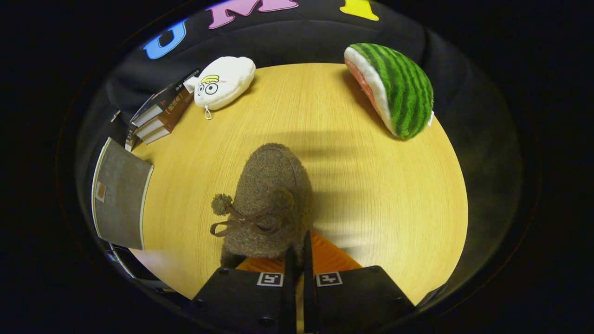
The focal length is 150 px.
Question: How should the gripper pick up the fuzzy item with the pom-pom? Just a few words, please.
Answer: Gently, by its soft sides

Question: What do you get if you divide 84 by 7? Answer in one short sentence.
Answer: Dividing 84 by 7 gives 12.

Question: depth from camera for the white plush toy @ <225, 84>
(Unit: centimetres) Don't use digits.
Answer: Twenty-four centimetres.

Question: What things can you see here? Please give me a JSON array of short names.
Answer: ["wooden table", "watermelon plush", "white plush toy with a face", "fuzzy brown shoe", "books", "grey panel-like object", "colourful letters", "black and orange gripper"]

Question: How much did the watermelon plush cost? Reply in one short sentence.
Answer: The photo can't tell us what the watermelon plush cost.

